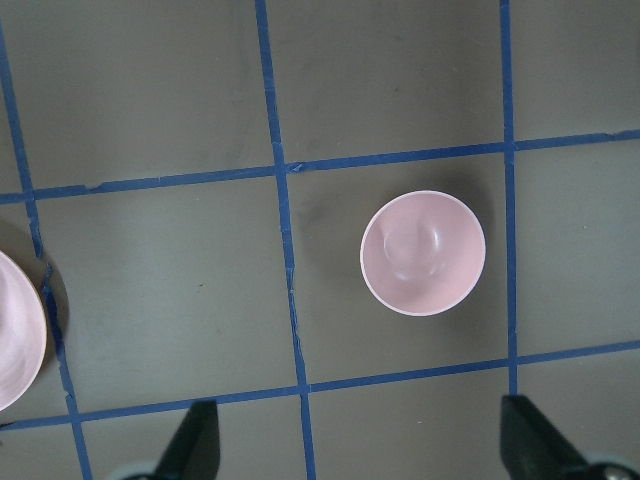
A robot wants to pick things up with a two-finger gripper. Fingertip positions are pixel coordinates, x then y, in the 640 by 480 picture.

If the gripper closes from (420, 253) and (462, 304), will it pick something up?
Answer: Yes

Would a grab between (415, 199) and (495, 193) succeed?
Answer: No

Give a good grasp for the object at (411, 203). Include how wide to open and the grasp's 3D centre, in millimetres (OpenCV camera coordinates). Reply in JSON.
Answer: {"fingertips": [[423, 236], [456, 190]], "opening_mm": 55, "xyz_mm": [117, -28, 459]}

